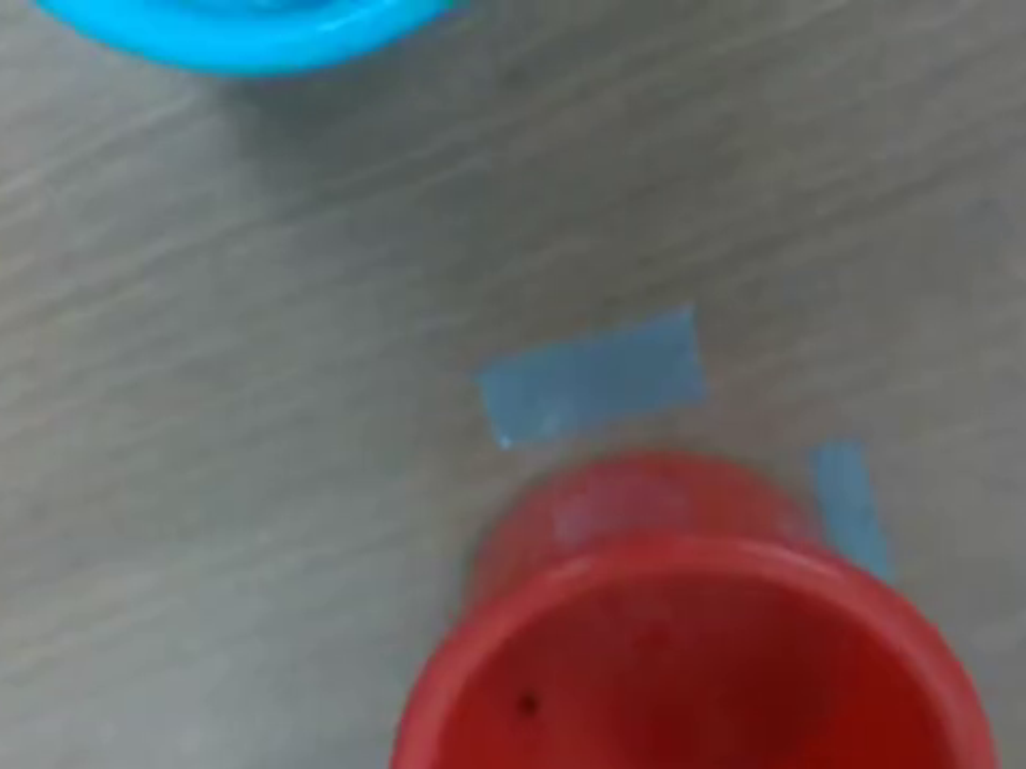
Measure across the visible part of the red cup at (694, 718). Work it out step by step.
Physical size ≈ 8.9 cm
Endpoints: (397, 734), (978, 704)
Size in the image = sqrt((978 - 397)^2 + (734 - 704)^2) = 582 px
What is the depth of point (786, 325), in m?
0.26
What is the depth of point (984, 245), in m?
0.25
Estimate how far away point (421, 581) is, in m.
0.28
